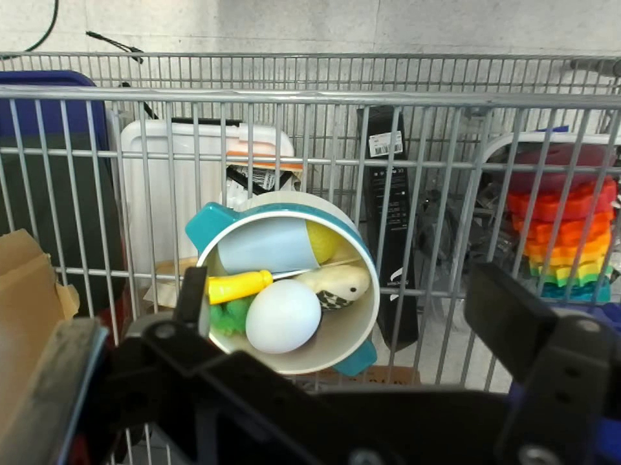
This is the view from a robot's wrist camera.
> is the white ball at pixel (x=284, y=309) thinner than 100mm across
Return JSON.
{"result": true}
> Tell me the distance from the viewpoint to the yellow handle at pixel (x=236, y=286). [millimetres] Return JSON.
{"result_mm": 311}
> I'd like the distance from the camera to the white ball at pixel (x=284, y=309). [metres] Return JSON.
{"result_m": 0.299}
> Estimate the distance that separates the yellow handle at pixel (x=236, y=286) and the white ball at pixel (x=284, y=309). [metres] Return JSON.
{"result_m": 0.036}
